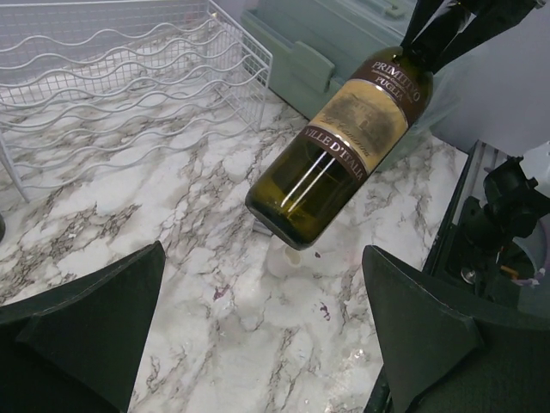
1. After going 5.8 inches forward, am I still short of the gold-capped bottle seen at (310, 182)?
No
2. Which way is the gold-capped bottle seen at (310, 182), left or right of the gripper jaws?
That's right.
